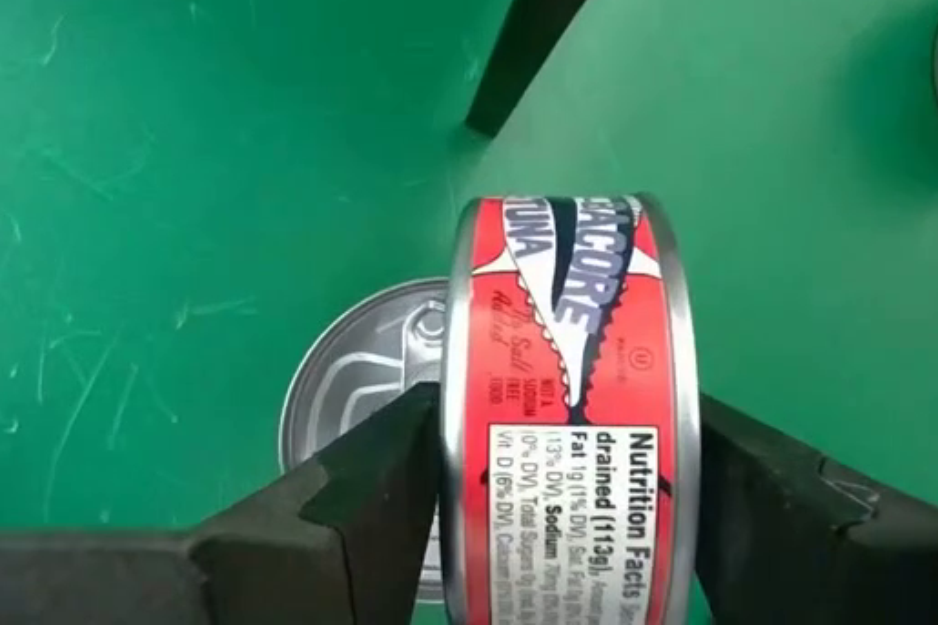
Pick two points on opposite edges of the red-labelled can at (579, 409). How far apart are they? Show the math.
Actual span: about 3.4 cm
Edge pixels: (441, 409), (698, 409)
Apparent span = 698 - 441 = 257 px
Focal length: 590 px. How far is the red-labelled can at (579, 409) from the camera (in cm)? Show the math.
Depth = focal length * actual span / apparent span = 590 * 3.4 / 257 = 7.8 cm
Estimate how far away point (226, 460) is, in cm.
17.8
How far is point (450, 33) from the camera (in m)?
0.184
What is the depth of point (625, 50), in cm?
19.4
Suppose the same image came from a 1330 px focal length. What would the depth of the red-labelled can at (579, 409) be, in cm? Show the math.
Depth = focal length * actual span / apparent span = 1330 * 3.4 / 257 = 17.6 cm
